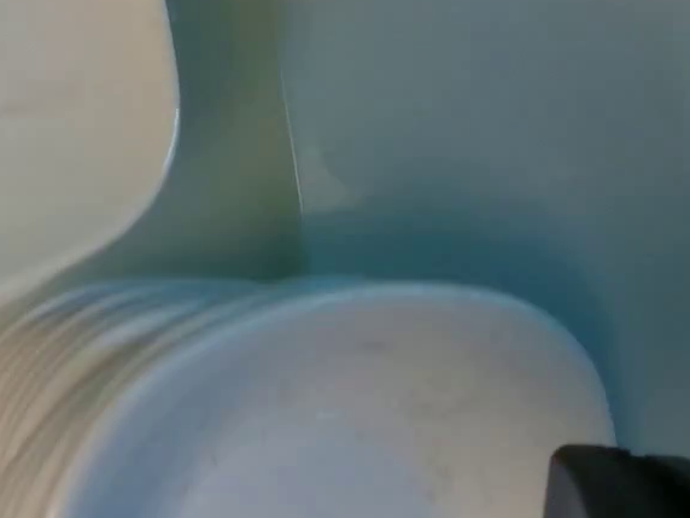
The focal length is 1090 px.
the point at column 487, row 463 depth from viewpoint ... 22 cm
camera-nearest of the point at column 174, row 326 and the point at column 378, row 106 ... the point at column 174, row 326
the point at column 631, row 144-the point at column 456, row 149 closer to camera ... the point at column 631, row 144
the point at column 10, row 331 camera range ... 24 cm
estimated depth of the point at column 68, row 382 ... 20 cm
